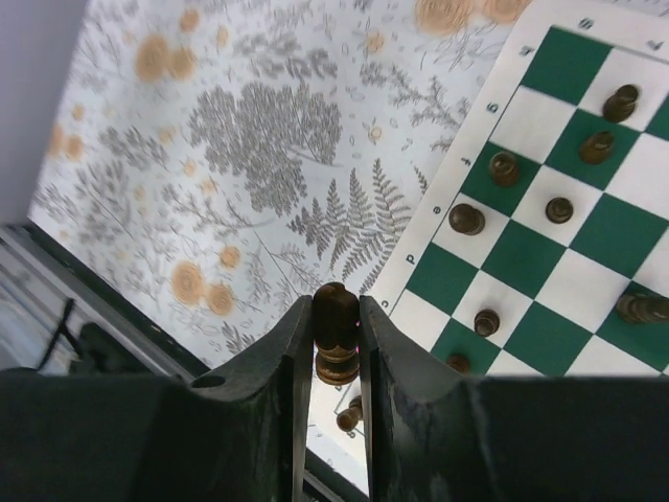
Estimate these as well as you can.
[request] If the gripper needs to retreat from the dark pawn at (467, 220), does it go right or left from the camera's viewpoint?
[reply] left
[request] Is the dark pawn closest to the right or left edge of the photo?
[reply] right
